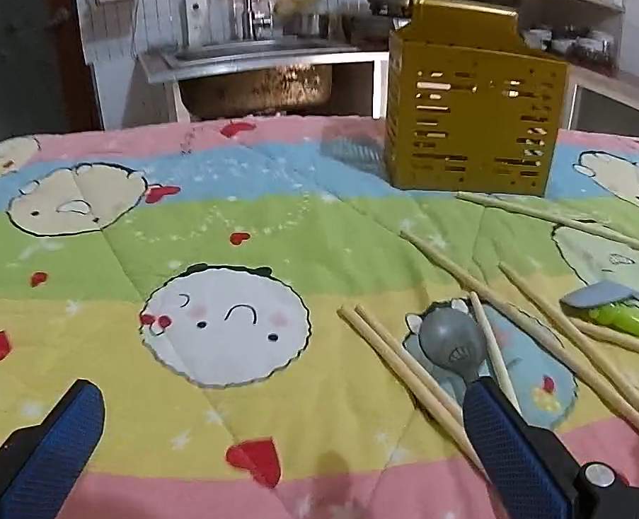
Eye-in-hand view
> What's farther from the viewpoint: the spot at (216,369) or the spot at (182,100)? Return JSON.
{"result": "spot at (182,100)"}
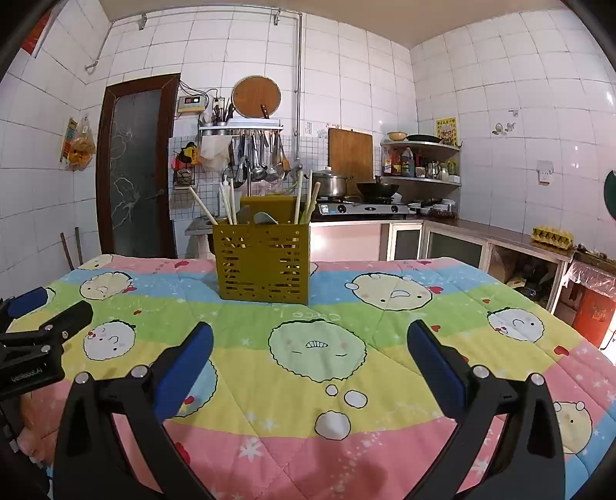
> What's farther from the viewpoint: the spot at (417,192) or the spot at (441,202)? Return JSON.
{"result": "spot at (417,192)"}
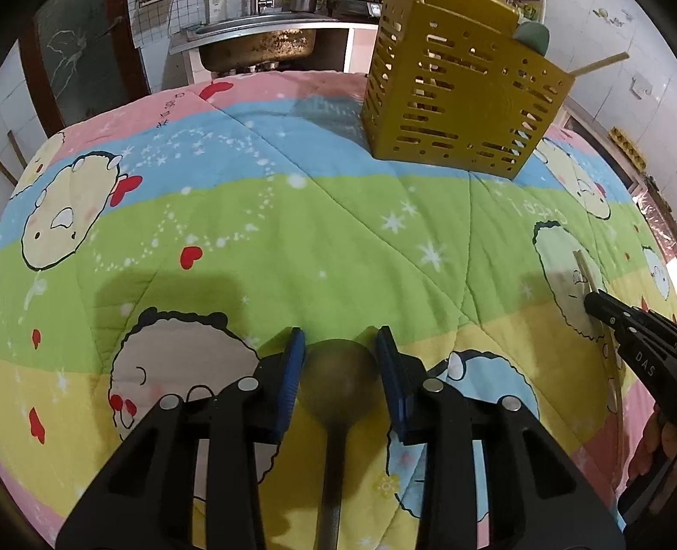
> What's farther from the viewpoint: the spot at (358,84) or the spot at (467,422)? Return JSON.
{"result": "spot at (358,84)"}
